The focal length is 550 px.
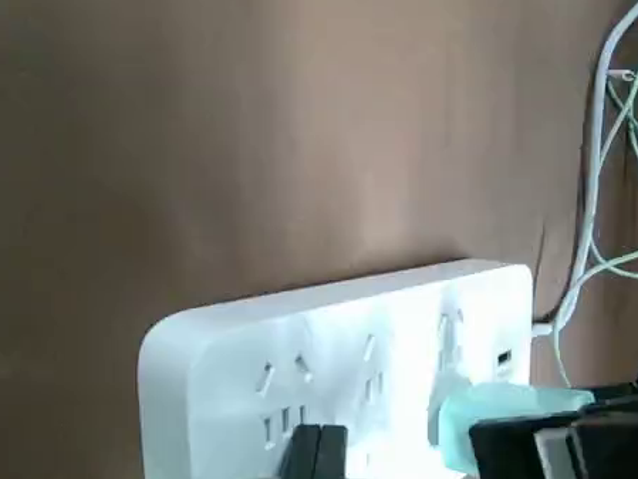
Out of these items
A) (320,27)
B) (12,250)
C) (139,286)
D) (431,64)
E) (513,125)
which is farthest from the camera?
(513,125)

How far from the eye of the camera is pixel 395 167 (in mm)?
224

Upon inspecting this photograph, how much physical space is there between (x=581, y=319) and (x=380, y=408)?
26.4 centimetres

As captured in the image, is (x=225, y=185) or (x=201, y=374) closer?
(x=201, y=374)

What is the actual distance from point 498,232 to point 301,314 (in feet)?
0.543

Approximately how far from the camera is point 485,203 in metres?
0.275

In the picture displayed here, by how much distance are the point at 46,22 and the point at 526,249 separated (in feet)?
0.855

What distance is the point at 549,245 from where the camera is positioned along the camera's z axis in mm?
332

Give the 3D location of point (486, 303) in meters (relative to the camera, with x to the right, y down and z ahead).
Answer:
(0.069, 0.026, 0.222)

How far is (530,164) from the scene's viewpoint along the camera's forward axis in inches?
12.12

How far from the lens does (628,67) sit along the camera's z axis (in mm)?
415

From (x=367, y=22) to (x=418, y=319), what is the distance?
0.111m

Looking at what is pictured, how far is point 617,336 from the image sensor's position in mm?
445

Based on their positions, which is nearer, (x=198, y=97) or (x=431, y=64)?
(x=198, y=97)

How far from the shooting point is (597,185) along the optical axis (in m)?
0.366

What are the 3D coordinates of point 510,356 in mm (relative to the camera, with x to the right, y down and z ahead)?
(86, 52, 239)

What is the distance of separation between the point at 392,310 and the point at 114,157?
96mm

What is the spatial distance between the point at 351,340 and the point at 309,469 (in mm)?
51

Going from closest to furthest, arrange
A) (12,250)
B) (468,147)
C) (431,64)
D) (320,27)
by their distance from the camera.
(12,250), (320,27), (431,64), (468,147)

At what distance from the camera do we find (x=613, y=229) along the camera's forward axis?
417 millimetres

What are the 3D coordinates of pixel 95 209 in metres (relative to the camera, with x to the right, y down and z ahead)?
(-0.056, -0.007, 0.142)

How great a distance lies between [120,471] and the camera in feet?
0.486
